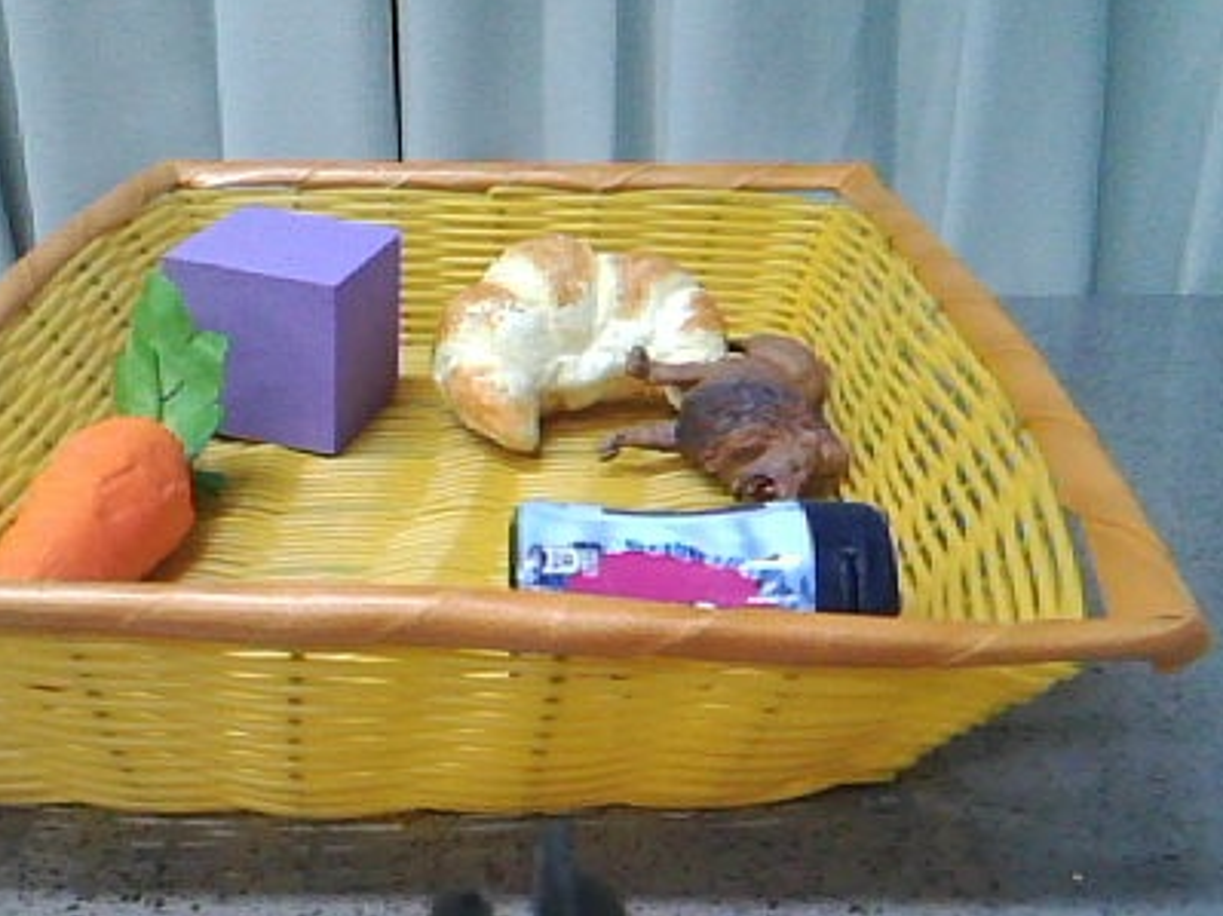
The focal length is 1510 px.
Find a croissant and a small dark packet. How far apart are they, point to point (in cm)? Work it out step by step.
Croissant: pixel (571, 329), depth: about 49.7 cm
Small dark packet: pixel (709, 552), depth: about 30.7 cm
Difference in the image plane: about 8.1 cm
Depth difference = 49.7 - 30.7 = 19.0 cm
Total distance = sqrt(difference in the image plane^2 + depth difference^2) = sqrt(8.1^2 + 19.0^2) = 20.7 cm
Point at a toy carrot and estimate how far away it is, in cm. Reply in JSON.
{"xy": [102, 491], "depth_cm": 38.3}
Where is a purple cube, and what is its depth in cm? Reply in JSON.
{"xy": [286, 320], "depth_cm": 47.6}
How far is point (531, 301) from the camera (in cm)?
49.5
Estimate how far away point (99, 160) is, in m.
0.751
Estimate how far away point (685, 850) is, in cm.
30.0
